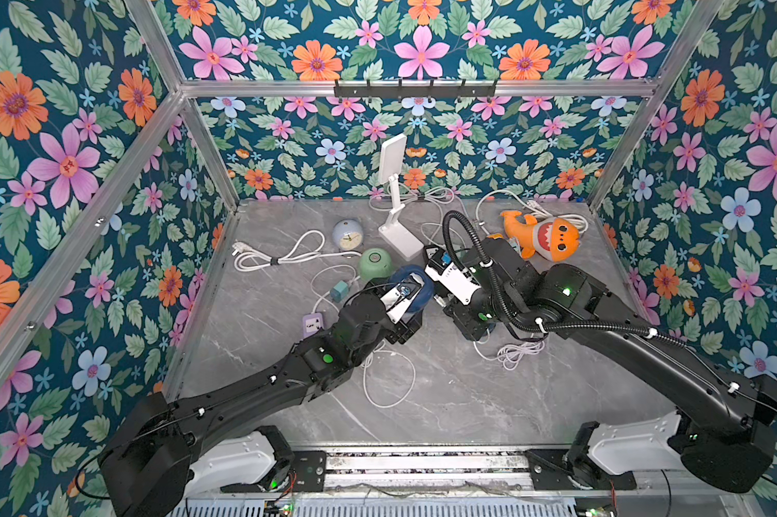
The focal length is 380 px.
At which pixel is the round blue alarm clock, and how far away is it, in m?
(347, 234), 1.043 m
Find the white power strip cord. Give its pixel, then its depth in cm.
(535, 208), 117.9 cm
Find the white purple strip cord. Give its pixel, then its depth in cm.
(309, 245), 111.6 cm
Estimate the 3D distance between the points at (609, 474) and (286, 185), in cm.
107.8
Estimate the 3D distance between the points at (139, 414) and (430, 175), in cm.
94.7
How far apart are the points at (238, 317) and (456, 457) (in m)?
0.62
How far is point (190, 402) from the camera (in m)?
0.46
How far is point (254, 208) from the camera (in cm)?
122.3
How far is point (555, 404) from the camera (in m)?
0.84
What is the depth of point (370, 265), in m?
0.94
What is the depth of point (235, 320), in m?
0.97
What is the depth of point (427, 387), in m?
0.86
